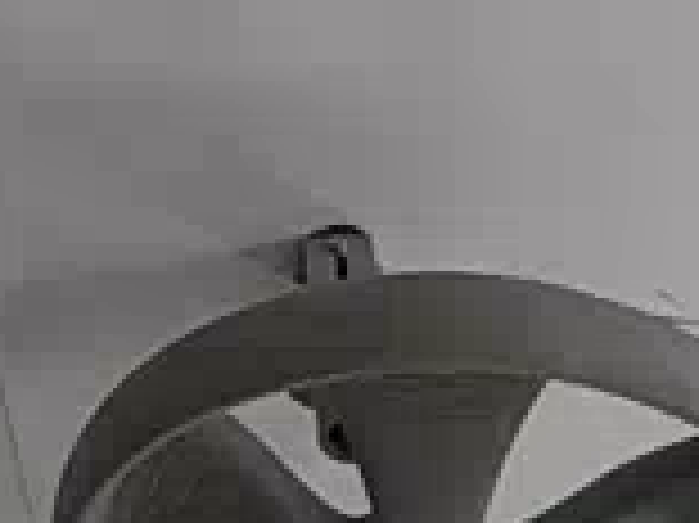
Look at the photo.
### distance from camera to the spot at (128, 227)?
50.6 cm.

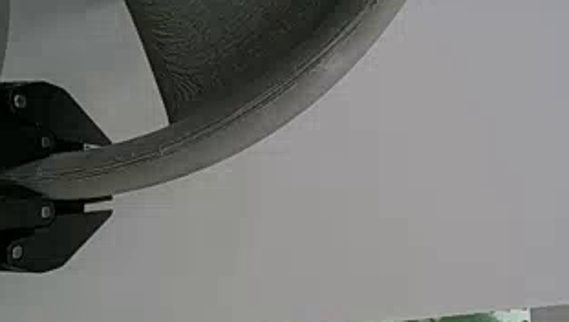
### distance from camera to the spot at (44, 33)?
29.3 cm.

